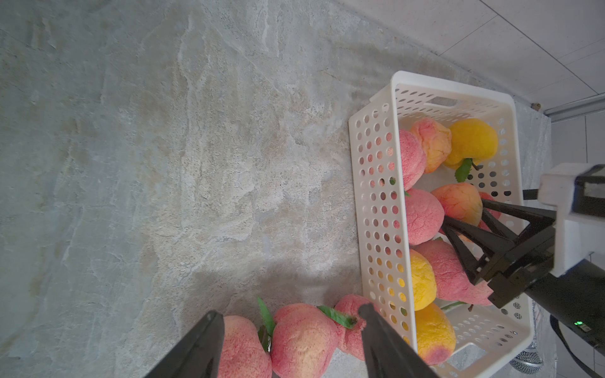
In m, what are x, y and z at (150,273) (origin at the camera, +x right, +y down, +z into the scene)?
(-0.132, 0.066, 0.193)

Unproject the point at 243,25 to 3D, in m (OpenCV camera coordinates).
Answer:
(-0.059, -0.179, 0.237)

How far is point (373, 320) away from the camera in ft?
0.263

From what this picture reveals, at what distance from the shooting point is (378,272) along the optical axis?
0.255m

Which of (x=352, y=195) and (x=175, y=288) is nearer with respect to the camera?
(x=175, y=288)

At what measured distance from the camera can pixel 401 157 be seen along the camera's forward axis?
0.770ft

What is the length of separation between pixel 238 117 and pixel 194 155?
0.060m

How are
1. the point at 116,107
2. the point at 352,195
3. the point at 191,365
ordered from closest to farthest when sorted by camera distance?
1. the point at 191,365
2. the point at 116,107
3. the point at 352,195

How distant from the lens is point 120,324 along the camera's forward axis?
18.2 cm

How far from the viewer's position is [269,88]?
24.6cm

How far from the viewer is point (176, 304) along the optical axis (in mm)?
199

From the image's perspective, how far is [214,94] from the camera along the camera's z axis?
222 millimetres

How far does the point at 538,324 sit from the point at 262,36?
0.771m

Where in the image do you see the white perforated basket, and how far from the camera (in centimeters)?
(376, 183), 24.6 centimeters

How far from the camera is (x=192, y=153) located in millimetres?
211

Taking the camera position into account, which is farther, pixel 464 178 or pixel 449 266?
pixel 464 178

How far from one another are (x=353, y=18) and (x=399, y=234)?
28.7 cm

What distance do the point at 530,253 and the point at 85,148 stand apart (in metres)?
0.431
